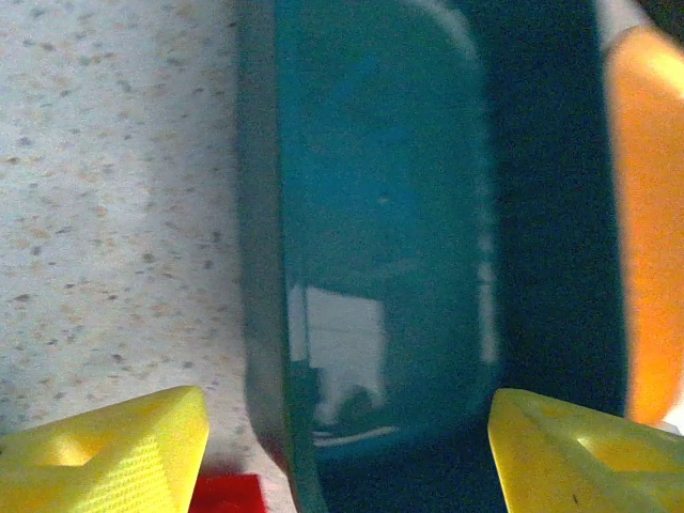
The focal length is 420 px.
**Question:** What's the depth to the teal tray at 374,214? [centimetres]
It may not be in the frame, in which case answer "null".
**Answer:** The depth is 20.4 centimeters.

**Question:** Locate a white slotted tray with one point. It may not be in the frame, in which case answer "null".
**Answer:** null

